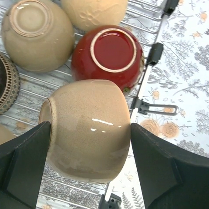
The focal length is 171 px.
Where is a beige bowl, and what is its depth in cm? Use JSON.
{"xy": [38, 34], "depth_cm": 21.7}
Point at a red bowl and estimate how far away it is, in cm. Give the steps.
Position in the image: (107, 54)
Edge pixels: (75, 47), (140, 63)
Apparent size = √((140 - 75)² + (63 - 47)²) = 67 px
True size ≈ 9.2 cm
Distance = focal length · true size / apparent size = 171 · 9.2 / 67 = 23.5 cm
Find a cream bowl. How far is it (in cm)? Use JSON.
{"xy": [94, 10], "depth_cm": 24.2}
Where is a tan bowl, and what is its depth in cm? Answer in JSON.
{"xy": [90, 109], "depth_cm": 14.2}
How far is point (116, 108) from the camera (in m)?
0.147
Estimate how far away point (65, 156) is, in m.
0.145
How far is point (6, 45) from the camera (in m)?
0.237
